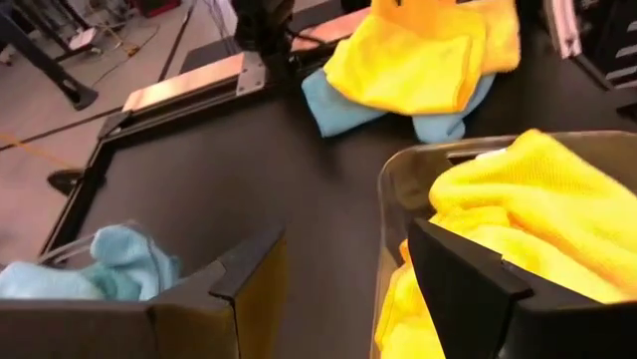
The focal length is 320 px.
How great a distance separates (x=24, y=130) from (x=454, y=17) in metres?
4.207

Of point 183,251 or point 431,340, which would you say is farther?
point 183,251

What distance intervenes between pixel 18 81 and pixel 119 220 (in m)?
5.303

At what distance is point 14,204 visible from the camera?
7.745 ft

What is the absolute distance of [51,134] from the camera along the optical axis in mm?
3012

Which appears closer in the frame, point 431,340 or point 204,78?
point 431,340

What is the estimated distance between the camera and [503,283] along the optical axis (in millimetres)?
63

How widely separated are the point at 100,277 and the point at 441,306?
293 mm

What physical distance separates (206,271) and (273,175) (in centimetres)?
35.7

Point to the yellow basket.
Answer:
(406, 190)

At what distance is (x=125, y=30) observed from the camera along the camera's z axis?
4.138 m

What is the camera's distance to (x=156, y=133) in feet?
1.928

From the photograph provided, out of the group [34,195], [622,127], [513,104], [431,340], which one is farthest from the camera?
[34,195]

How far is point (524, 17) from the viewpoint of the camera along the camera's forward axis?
0.439 metres

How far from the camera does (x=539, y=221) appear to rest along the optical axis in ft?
0.575

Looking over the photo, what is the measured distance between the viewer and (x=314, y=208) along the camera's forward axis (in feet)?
1.210

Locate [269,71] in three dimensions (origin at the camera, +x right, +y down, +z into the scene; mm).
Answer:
(-83, -178, 514)

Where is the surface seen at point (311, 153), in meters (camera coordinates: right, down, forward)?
(-0.013, -0.039, 0.423)
